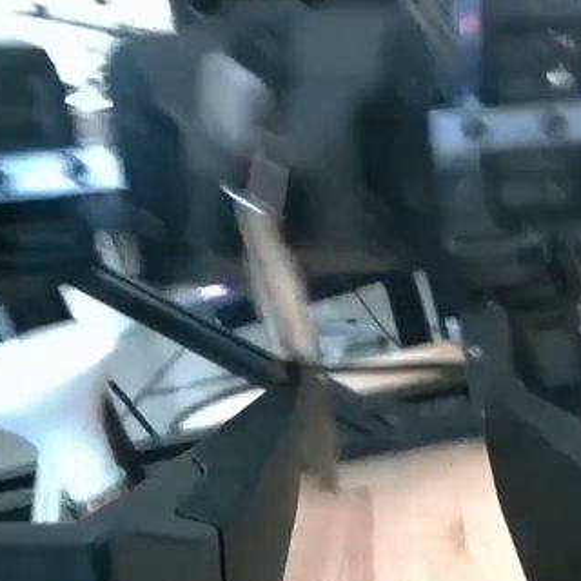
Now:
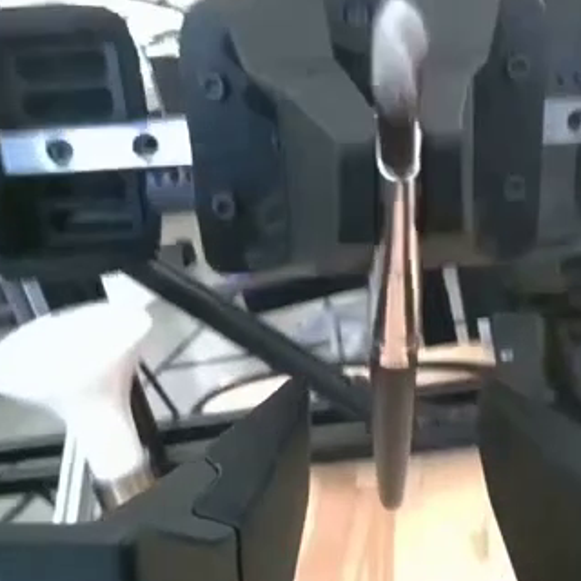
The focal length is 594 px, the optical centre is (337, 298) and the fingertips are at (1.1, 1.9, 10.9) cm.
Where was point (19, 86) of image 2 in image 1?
out of view
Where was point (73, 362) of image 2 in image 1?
[38, 379]
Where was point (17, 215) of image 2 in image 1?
out of view
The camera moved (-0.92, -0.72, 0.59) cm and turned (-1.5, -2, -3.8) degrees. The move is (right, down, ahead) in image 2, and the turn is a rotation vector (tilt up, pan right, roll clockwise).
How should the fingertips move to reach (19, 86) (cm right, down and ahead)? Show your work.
Same point in image 1: out of view, so can't triangulate
Depth by eye ≈ 14.1 cm
Right of the camera = (x − centre x) × depth / focal length = (19 − 337) × 14.1 / 594 = -7.5 cm
Down from the camera = (y − centre y) × depth / focal length = (86 − 298) × 14.1 / 594 = -5.0 cm
Offset = (right, down, depth) − fingertips = (-7.5, -5.0, 14.1) − (1.1, 1.9, 10.9) = (-8.6, -6.9, 3.2) cm
Between the fingers? no
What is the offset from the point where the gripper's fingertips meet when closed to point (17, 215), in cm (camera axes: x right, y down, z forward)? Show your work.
Same point in image 1: out of view, so can't triangulate
Depth by eye ≈ 15.0 cm
Right of the camera = (x − centre x) × depth / focal length = (17 − 337) × 15.0 / 594 = -8.1 cm
Down from the camera = (y − centre y) × depth / focal length = (215 − 298) × 15.0 / 594 = -2.1 cm
Offset = (right, down, depth) − fingertips = (-8.1, -2.1, 15.0) − (1.1, 1.9, 10.9) = (-9.2, -4.0, 4.1) cm
Between the fingers? no
